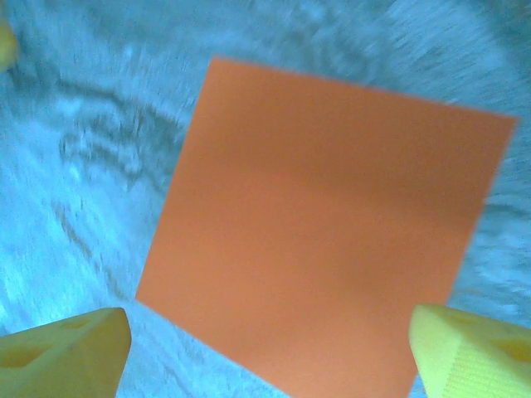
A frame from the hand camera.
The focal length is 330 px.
Question: With 25 cm more along my pointing direction, would I still be short of the orange sheet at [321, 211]? Format: JSON
Answer: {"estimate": false}

Question: In this wrist-cam shot, is the orange sheet on the left or the right side of the fingers? Format: JSON
Answer: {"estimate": "right"}

